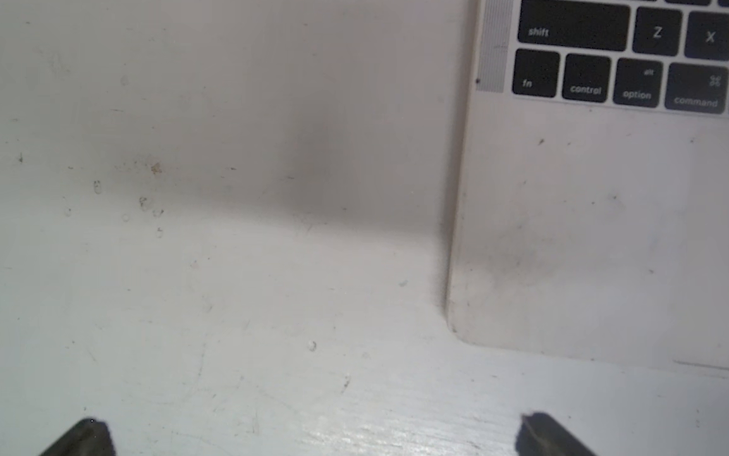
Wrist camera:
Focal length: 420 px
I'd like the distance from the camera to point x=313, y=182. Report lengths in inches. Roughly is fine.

The camera is 7 in from point x=313, y=182.

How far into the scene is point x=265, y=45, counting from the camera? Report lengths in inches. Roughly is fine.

Estimated at 7 in.

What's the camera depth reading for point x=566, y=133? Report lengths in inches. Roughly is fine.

Roughly 7 in from the viewpoint.

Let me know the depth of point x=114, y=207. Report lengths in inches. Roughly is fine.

It's 7 in away.

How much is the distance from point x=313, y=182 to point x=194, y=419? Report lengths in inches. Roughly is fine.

Close to 4 in.

